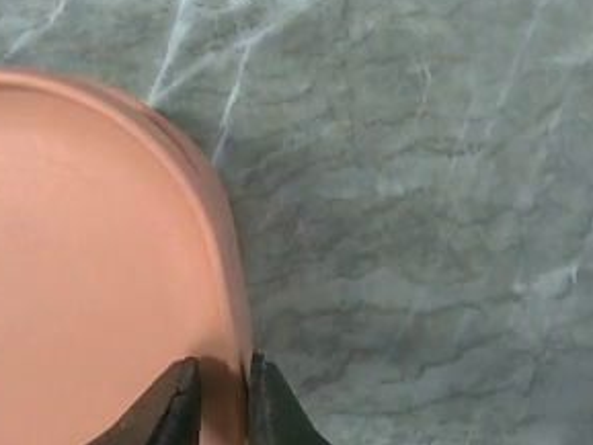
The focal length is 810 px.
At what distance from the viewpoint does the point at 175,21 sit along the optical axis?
0.216 meters

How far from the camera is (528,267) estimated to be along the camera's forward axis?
0.213m

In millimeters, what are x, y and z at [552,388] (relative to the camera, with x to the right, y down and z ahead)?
(67, 44, 213)

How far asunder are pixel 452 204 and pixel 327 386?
58 mm

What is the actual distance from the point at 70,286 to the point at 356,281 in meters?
0.091

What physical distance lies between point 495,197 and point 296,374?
0.070 m

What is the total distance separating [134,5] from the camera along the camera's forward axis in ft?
0.709

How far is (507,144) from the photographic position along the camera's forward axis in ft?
0.696

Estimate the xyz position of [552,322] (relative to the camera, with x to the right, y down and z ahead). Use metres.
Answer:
(0.067, 0.026, 0.212)

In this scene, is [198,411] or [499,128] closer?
[198,411]

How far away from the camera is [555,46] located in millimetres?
211

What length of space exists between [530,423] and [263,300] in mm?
78

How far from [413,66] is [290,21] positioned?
0.034 metres

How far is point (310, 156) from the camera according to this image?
0.215 meters

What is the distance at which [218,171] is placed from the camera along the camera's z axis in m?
0.216

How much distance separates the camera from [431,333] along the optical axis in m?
0.214

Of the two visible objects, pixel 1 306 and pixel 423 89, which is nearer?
pixel 1 306

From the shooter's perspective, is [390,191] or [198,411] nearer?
[198,411]

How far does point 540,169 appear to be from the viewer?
0.212 meters

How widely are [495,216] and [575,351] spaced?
4.1 centimetres

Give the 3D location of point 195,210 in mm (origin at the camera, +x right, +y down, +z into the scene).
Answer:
(-18, -2, 140)
